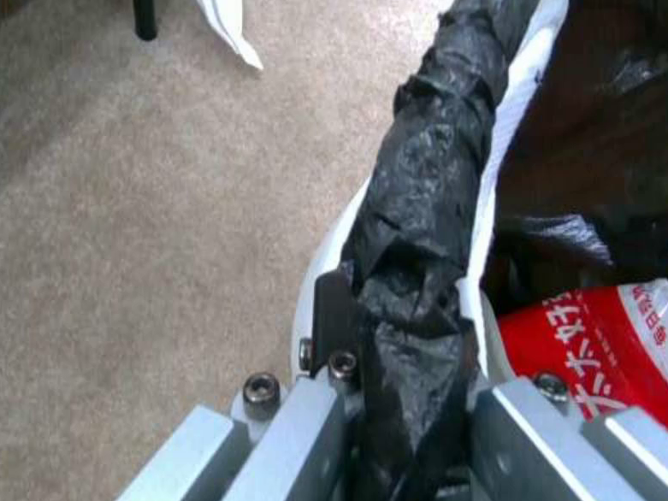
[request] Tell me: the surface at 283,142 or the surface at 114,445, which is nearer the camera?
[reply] The surface at 114,445, by the look of it.
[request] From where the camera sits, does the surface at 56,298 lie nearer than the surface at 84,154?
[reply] Yep
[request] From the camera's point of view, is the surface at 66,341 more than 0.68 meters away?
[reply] Nope
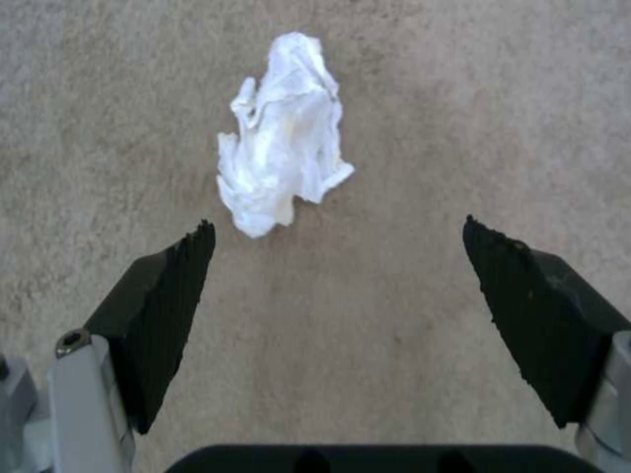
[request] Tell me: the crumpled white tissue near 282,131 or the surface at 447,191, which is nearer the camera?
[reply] The crumpled white tissue near 282,131, by the look of it.
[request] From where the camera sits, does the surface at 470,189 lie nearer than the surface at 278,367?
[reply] Nope
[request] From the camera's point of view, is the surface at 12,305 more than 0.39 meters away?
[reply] Nope
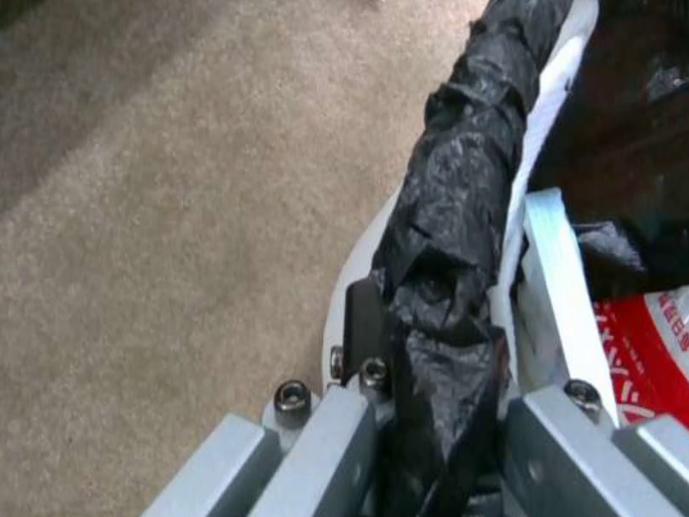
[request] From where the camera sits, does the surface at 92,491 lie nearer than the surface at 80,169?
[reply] Yep
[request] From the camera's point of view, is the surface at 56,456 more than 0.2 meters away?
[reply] Yep
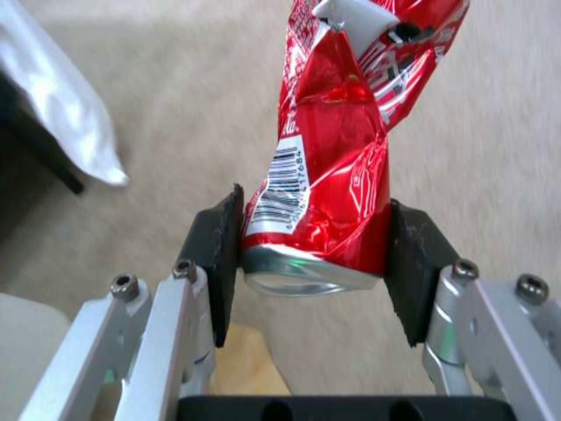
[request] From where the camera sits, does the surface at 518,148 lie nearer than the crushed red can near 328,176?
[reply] Nope
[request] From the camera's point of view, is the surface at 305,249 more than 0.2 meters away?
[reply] Nope
